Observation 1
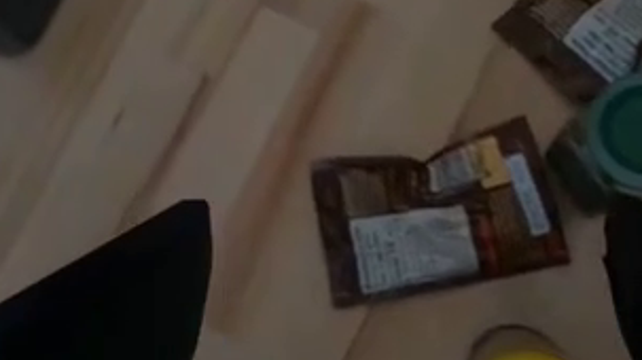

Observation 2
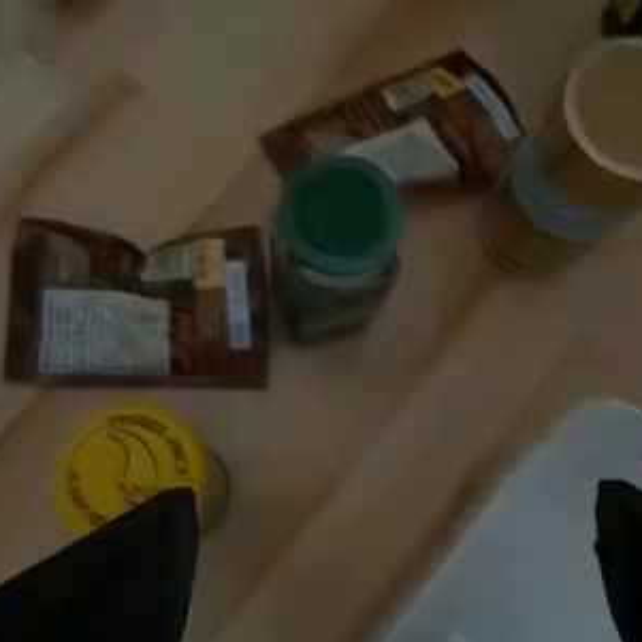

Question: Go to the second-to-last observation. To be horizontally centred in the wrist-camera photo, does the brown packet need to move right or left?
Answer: left

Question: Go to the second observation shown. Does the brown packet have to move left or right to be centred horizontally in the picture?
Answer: right

